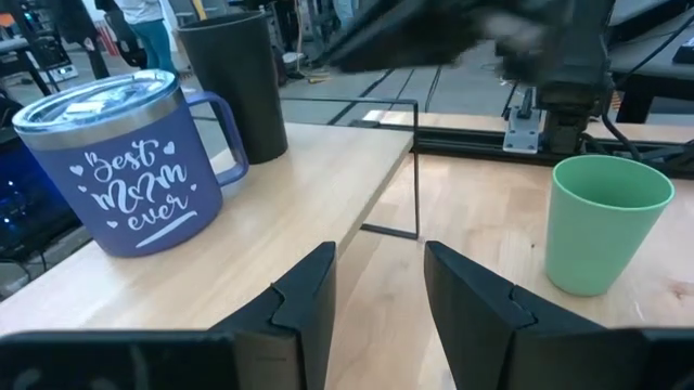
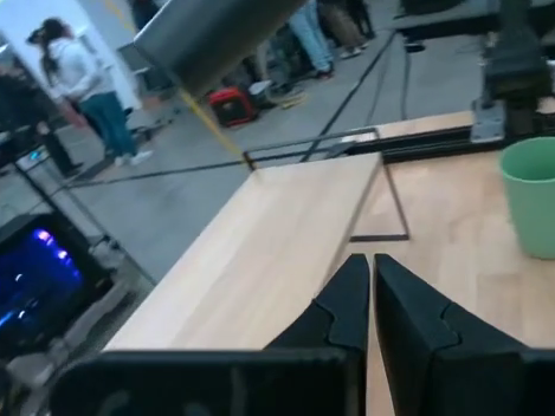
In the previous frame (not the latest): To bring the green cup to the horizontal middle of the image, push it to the left.
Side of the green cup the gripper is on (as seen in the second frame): left
